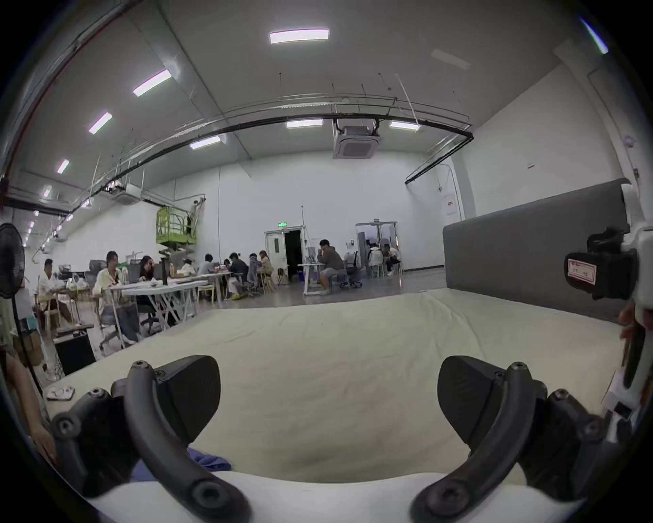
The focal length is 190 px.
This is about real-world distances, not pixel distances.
measured distance the point at (196, 188) to the point at (414, 211)	30.9 feet
viewer distance to the point at (196, 188)	22.5 feet
depth to the point at (229, 281)	14.8 feet
the point at (201, 309) depth from viewpoint	11.6 feet
